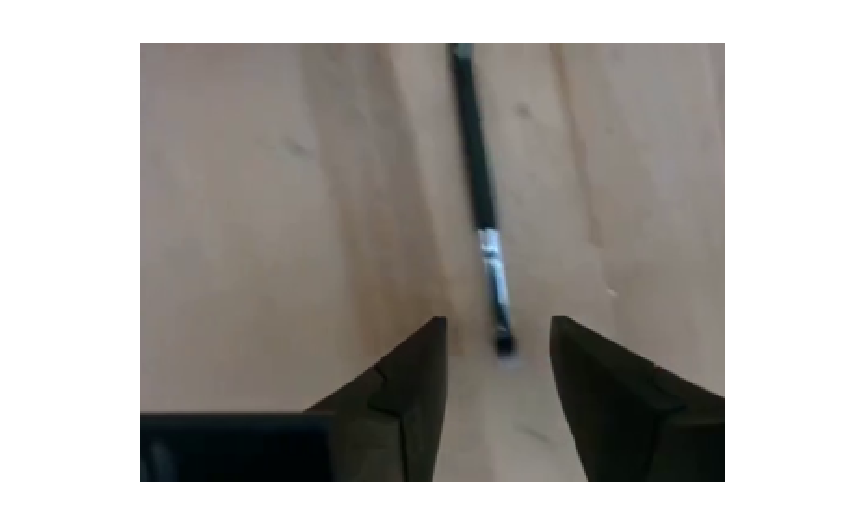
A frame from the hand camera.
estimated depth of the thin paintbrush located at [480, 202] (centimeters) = 10.9
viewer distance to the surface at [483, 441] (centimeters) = 11.7
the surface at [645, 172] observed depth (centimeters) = 11.6
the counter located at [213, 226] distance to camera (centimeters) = 10.6
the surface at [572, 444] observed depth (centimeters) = 11.9
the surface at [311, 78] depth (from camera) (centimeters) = 10.6
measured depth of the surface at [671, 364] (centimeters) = 12.0
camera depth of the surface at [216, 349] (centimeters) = 10.8
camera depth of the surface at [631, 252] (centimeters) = 11.7
